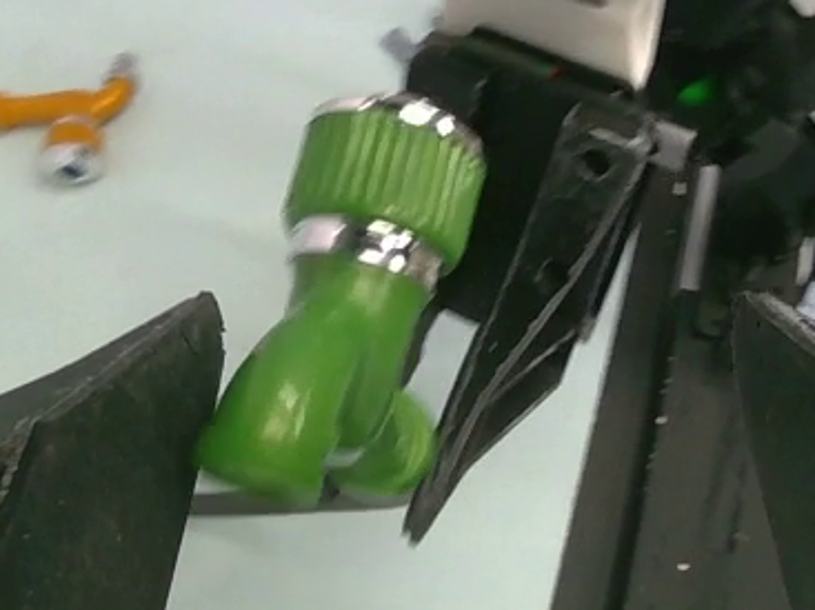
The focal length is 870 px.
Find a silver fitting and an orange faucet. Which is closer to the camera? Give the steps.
Silver fitting: at (376, 245), depth ≈ 16.3 cm
Orange faucet: at (74, 114), depth ≈ 60.2 cm
Comparison: 16.3 < 60.2
Closer to the camera: silver fitting
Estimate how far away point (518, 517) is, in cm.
52.8
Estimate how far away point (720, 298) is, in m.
0.603
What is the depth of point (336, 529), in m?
0.511
